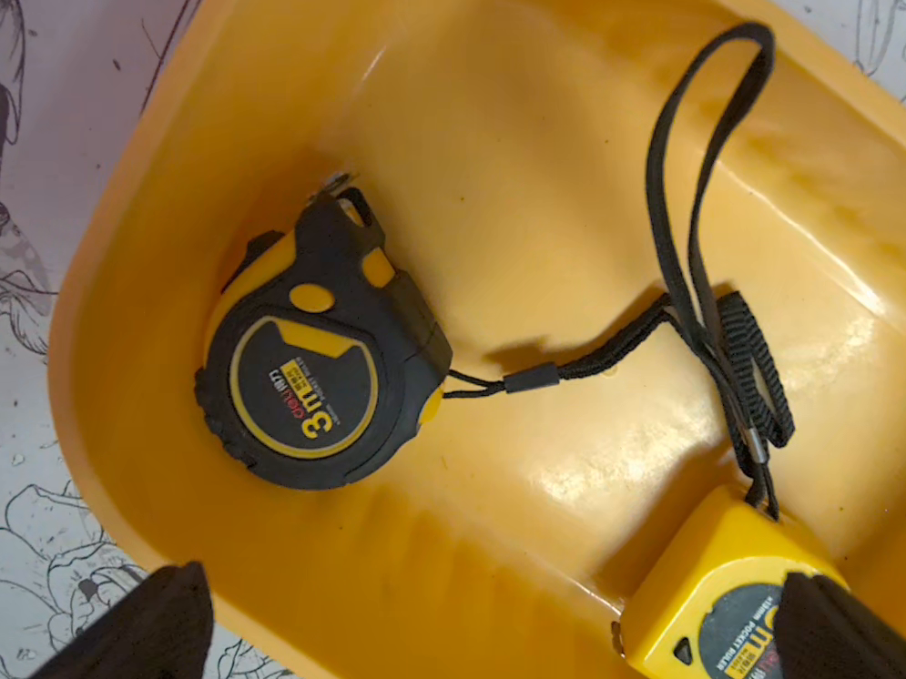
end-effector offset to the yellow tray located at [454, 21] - left by 0.01 m, up by 0.07 m, forward by 0.12 m
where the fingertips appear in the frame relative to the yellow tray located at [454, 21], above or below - below
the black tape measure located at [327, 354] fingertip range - 0.08 m
